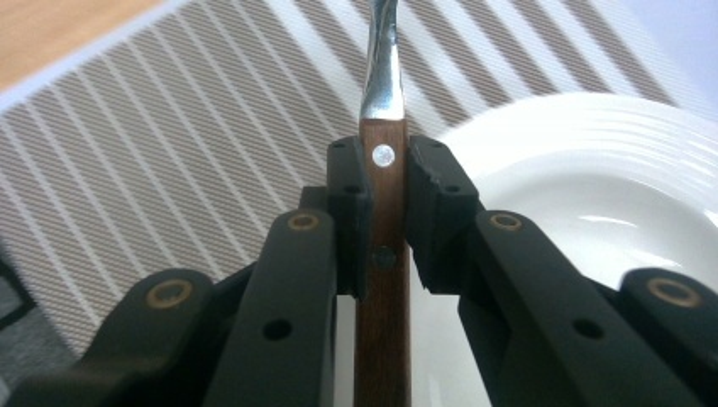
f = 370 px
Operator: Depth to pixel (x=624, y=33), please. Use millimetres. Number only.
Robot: 187
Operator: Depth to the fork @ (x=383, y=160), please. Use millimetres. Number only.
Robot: 106
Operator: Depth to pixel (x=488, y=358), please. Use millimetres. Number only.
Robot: 74
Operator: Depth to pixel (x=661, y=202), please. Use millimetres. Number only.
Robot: 151
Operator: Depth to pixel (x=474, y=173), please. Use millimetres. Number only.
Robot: 136
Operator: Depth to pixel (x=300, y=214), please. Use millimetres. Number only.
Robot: 84
